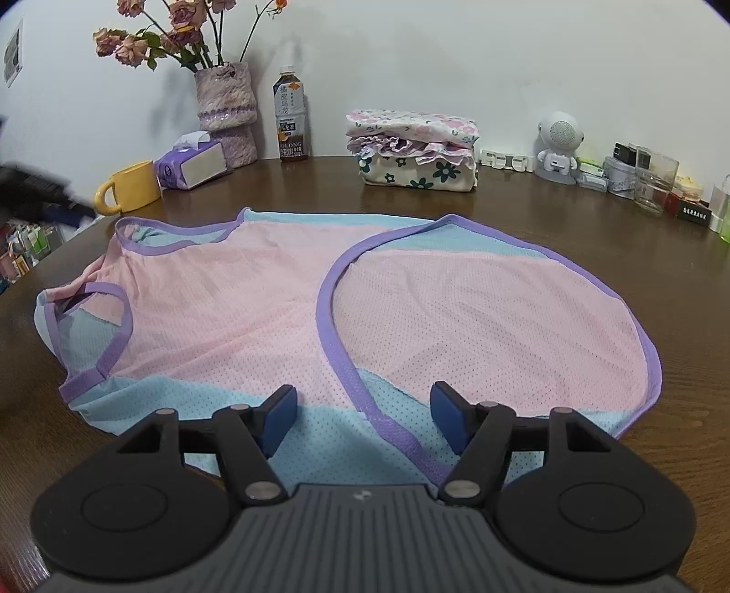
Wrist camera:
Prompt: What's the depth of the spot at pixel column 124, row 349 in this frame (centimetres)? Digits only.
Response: 20.2

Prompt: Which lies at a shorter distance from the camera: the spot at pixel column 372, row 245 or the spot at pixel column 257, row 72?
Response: spot at pixel column 372, row 245

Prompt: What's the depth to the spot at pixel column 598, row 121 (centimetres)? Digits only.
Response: 47.0

